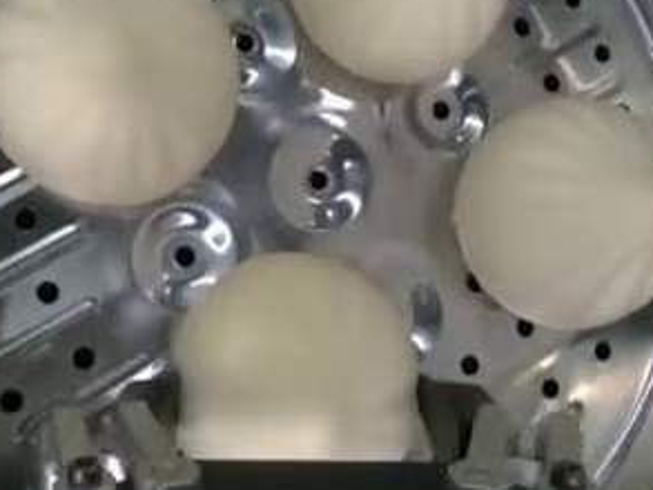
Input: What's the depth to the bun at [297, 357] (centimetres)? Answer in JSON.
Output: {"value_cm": 23.3}
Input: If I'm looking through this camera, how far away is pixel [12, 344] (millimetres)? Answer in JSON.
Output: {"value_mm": 211}
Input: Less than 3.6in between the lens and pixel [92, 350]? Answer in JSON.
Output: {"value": false}
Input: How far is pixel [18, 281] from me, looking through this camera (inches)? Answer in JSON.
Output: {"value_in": 8.4}
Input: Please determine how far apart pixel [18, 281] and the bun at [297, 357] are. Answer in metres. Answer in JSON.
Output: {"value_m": 0.089}
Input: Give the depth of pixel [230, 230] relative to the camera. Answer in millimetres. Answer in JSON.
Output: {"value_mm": 234}
